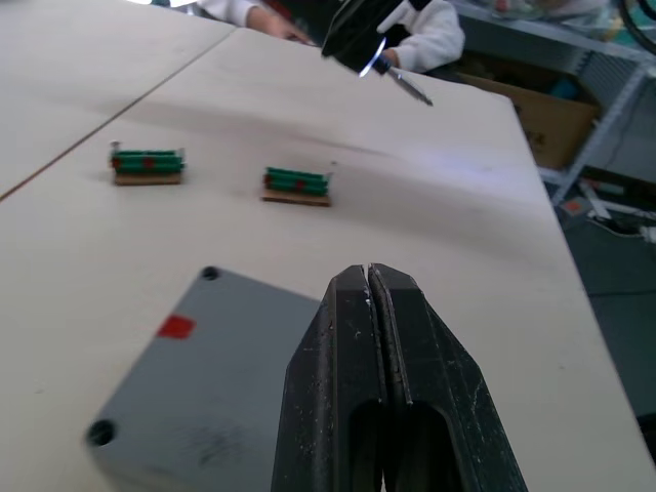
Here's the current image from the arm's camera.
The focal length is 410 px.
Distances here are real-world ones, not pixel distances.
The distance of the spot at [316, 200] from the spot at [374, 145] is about 11.7 cm.
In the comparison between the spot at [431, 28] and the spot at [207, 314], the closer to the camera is the spot at [207, 314].
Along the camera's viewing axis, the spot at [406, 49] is 98.3 cm out.
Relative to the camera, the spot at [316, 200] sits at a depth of 30.4 cm.
